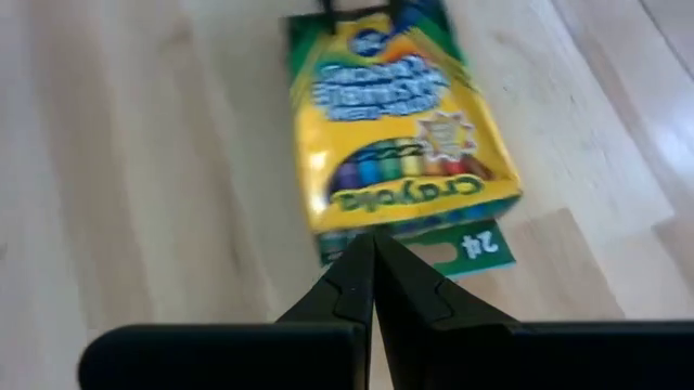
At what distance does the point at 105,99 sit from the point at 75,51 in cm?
3.2

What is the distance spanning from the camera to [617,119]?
0.16 meters

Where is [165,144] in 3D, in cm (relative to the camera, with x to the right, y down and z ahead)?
(-8.1, -2.2, 15.9)

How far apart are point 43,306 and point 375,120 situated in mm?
152

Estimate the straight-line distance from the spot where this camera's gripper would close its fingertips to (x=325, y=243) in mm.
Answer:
19

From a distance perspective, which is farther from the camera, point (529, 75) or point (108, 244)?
point (529, 75)

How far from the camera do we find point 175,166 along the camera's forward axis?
15.7cm

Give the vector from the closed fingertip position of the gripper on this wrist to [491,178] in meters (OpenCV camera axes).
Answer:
(0.040, -0.024, 0.013)

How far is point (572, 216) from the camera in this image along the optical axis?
0.15 meters

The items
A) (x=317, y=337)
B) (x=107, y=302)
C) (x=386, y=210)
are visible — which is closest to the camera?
(x=317, y=337)

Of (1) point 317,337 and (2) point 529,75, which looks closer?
(1) point 317,337

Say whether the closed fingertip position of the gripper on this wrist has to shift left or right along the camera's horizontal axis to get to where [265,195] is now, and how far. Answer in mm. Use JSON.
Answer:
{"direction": "left", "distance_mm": 45}

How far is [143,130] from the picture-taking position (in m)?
0.16

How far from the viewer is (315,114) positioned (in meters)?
0.13

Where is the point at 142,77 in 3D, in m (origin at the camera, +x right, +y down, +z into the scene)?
(-0.097, -0.055, 0.168)

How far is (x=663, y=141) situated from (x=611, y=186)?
0.04m

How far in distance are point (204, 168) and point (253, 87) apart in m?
0.04

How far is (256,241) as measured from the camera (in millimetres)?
149

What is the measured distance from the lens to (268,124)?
16.2 cm

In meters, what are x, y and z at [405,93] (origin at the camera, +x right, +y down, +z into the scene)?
(0.024, -0.039, 0.139)

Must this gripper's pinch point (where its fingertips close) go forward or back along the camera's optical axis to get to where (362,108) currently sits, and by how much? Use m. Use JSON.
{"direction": "forward", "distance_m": 0.027}

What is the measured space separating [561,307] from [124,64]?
8.87 inches

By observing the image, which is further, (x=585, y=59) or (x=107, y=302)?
(x=585, y=59)

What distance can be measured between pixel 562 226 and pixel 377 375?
100 millimetres

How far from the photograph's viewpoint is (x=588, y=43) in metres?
0.17

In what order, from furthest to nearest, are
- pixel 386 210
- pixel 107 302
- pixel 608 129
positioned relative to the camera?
pixel 608 129, pixel 107 302, pixel 386 210

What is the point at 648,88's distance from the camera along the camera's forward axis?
0.17 meters
